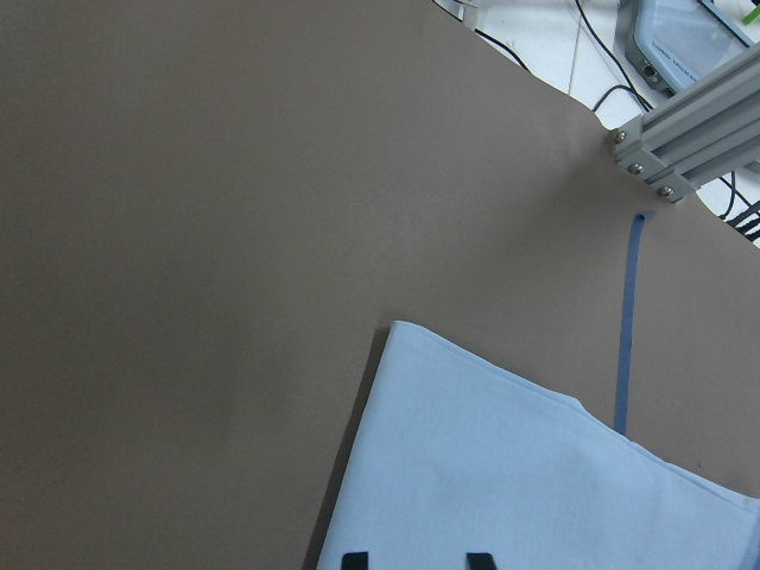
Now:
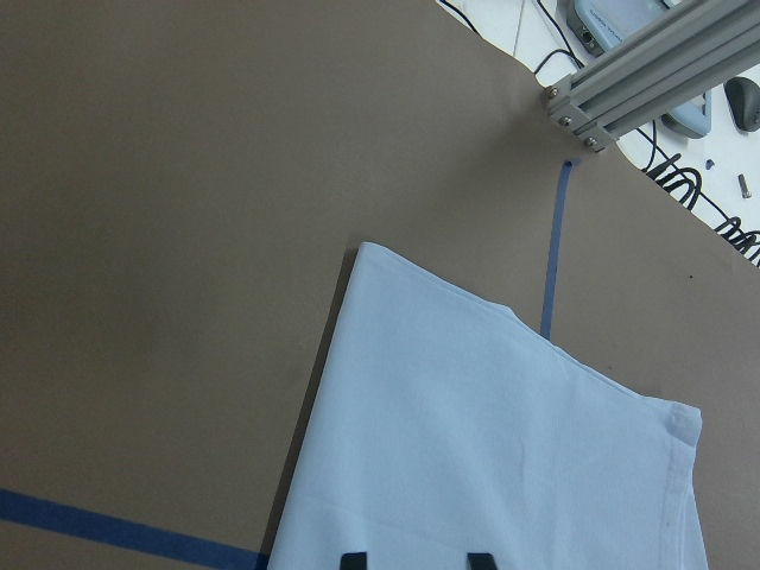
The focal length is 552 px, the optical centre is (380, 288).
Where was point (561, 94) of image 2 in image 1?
[630, 138]
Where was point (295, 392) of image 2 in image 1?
[306, 522]
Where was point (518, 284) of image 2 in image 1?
[585, 365]
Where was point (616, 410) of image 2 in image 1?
[711, 520]
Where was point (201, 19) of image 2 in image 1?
[209, 66]
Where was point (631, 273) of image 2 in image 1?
[719, 345]
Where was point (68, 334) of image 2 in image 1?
[16, 459]
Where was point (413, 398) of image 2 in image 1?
[458, 521]
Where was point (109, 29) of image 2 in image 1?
[98, 80]
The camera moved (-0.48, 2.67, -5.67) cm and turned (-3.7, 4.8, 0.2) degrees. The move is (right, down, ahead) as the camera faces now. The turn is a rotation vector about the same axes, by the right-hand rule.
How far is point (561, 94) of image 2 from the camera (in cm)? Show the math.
Same point in image 1: (630, 138)
Lens distortion: small
Without the rotation = (630, 138) rotated by (3.7, -4.8, -0.2) degrees = (580, 104)
Parallax in x = 580 - 561 = 19 px
Pixels from centre = 580 - 380 = 200 px
Depth = (focal length * move right - pixels from centre * move ahead) / parallax = (552 * (-0.48) - 200 * (-5.67)) / 19 = (-264.96 - (-1134)) / 19 = 869.04 / 19 = 45.7 cm
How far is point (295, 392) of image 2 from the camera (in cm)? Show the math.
Same point in image 1: (306, 522)
Lens distortion: small
Without the rotation = (306, 522) rotated by (3.7, -4.8, -0.2) degrees = (261, 484)
Parallax in y = 484 - 392 = 92 px
Pixels from centre = 484 - 288 = 196 px
Depth = (focal length * move down - pixels from centre * move ahead) / parallax = (552 * 2.67 - 196 * (-5.67)) / 92 = (1473.84 - (-1111.32)) / 92 = 2585.16 / 92 = 28.1 cm
